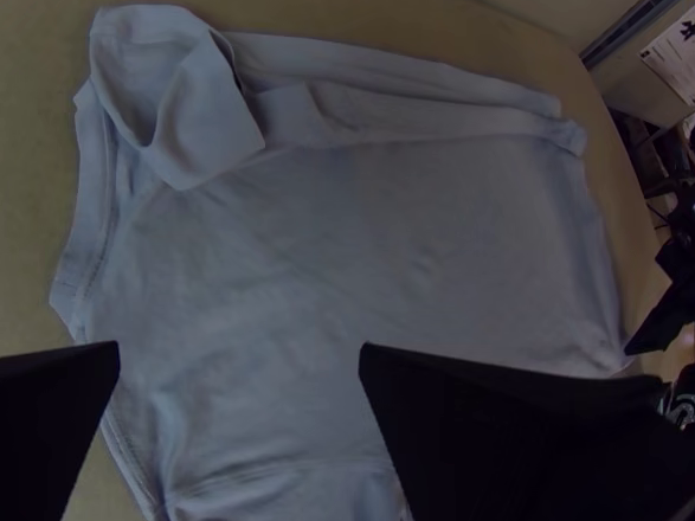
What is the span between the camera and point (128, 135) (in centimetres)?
22.3

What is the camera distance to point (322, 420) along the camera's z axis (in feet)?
0.866

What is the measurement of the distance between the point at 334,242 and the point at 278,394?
117 millimetres

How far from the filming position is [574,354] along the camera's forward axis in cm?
42.0

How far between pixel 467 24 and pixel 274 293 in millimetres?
520

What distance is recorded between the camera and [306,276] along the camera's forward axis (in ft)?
0.938

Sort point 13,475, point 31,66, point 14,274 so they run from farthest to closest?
point 31,66 → point 14,274 → point 13,475

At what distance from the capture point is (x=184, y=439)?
0.217m

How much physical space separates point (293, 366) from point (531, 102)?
49.1 cm

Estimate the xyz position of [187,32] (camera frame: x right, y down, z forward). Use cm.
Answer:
(-11.7, -18.4, 27.2)

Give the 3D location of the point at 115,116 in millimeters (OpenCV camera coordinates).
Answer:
(-149, -97, 228)

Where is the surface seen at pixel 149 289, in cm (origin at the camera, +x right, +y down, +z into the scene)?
(-12.1, 1.9, 23.3)

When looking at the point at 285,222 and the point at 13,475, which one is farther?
the point at 285,222

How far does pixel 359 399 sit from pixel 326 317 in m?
0.064

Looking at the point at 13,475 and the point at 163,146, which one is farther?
the point at 163,146

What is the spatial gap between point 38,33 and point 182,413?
33.3cm

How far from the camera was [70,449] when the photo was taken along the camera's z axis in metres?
0.065

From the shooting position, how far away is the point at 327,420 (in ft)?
0.872

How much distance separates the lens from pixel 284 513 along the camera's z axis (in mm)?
233

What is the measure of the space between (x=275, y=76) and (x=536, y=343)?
0.359 m

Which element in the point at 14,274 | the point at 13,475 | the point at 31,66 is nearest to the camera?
the point at 13,475

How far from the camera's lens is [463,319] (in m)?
0.346

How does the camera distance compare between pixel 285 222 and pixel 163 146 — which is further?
pixel 285 222
